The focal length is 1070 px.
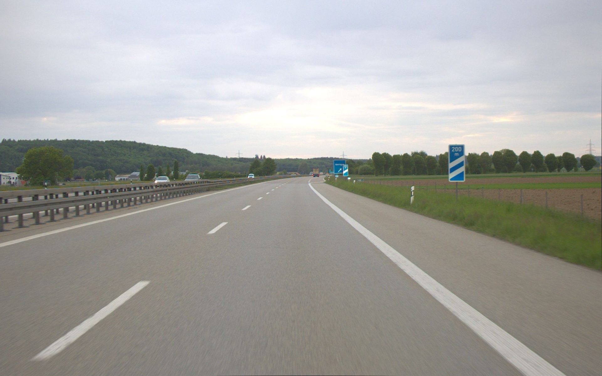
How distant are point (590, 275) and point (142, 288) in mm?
6908

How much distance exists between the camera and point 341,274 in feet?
54.2

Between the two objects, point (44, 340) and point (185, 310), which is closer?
point (44, 340)

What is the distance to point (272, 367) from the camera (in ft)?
28.2

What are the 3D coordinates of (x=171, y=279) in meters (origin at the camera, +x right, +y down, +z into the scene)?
(-1.84, 1.36, 15.47)

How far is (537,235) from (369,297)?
1061 cm

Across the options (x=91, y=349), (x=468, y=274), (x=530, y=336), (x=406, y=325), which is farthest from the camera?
(x=468, y=274)

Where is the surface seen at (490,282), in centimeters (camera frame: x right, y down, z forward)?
(275, 140, 1539)

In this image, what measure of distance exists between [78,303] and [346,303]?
317 centimetres

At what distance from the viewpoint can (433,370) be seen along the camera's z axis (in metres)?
8.47

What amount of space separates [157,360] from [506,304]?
5415 millimetres

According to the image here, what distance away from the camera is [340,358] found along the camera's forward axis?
8960 millimetres

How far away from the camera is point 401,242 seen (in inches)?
931

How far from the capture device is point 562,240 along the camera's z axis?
21.3 m

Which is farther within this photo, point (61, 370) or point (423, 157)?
point (423, 157)

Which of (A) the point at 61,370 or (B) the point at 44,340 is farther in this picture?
(B) the point at 44,340

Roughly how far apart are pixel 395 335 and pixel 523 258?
989 cm

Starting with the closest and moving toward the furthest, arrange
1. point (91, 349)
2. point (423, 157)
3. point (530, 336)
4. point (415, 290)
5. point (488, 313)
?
1. point (91, 349)
2. point (530, 336)
3. point (488, 313)
4. point (415, 290)
5. point (423, 157)

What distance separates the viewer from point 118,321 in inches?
435

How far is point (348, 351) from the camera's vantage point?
9.31 metres

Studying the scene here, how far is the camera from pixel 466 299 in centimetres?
1325

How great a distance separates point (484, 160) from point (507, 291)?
97.5 ft

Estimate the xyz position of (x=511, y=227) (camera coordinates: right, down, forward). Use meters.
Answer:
(5.09, 1.05, 25.76)
